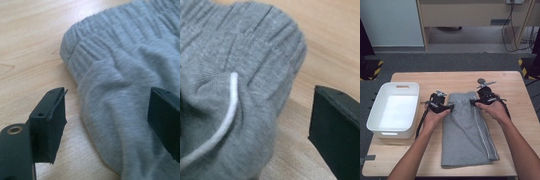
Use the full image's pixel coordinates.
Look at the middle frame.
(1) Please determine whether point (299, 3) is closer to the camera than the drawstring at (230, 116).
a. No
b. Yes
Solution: a
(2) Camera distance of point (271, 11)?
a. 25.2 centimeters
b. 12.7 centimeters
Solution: b
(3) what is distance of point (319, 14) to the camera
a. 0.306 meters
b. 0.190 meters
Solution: b
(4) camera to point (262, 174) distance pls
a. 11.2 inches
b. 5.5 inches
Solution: b
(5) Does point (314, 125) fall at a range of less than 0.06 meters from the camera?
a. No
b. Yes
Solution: a
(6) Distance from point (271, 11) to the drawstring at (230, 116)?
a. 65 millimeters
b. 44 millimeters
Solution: a
